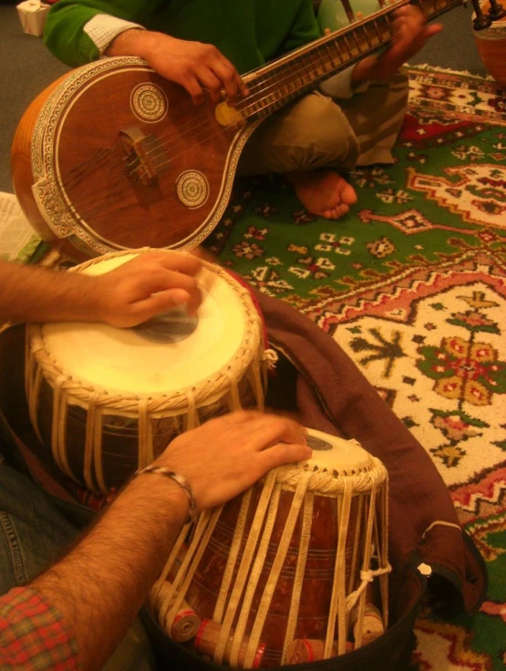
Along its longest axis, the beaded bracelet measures 6.0 cm.
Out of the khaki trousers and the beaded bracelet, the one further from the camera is the khaki trousers.
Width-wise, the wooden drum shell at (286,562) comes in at 18.4 cm.
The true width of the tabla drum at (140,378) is 26.6 cm.
